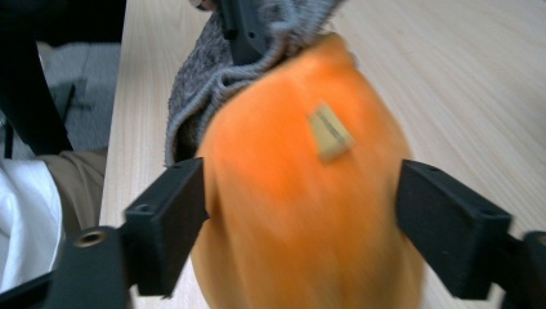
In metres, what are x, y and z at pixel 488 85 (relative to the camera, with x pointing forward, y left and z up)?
(0.294, -0.228, 0.073)

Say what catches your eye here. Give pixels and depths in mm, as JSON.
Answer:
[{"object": "cloth", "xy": [200, 84], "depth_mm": 143}]

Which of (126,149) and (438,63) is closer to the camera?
(126,149)

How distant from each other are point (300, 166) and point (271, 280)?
42 millimetres

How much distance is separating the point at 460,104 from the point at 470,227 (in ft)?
0.87

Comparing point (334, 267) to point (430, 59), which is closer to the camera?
point (334, 267)

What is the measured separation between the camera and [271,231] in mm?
98

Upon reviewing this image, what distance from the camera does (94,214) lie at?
0.30 meters

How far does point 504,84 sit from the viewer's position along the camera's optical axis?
296mm

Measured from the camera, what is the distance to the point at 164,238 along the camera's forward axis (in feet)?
0.21

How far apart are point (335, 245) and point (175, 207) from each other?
5.9 cm

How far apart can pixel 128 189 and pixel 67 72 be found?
153.2cm

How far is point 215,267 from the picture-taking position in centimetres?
9.4

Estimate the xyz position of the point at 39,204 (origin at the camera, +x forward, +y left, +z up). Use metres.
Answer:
(0.280, 0.236, -0.050)

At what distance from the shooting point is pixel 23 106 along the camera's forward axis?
1.330 feet

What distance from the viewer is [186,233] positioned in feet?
0.25

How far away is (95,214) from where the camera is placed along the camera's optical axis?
0.972 feet

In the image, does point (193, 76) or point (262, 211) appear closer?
point (262, 211)
